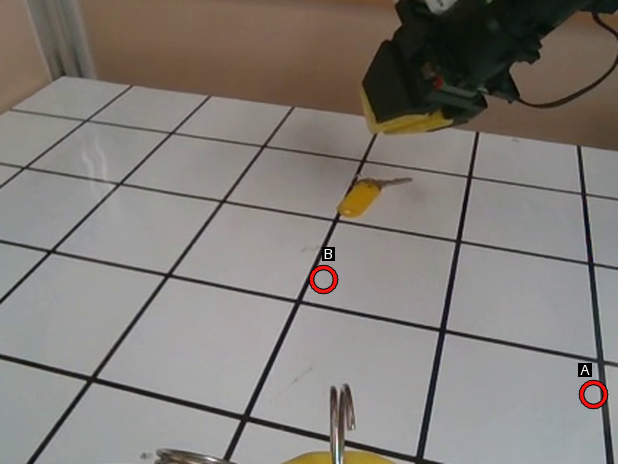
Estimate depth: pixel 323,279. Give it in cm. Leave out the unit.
42.1
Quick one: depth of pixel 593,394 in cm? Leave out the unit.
33.3
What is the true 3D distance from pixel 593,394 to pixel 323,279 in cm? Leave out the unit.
19.2
